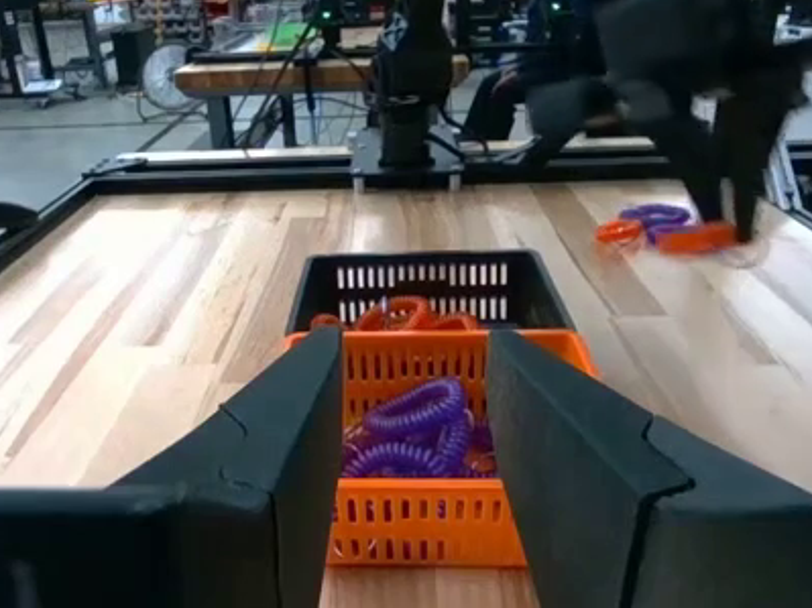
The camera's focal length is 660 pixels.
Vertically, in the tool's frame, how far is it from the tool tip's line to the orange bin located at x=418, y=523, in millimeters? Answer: Down: 142 millimetres.
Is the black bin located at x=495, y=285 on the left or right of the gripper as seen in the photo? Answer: Right.
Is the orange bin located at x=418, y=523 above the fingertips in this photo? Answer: No.
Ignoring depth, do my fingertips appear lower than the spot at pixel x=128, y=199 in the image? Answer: Yes.
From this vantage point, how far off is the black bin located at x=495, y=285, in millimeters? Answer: 456 millimetres.
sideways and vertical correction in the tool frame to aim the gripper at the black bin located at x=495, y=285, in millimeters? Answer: Right: 77 millimetres and down: 125 millimetres.
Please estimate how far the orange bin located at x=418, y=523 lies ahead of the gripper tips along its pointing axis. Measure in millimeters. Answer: 118 millimetres.
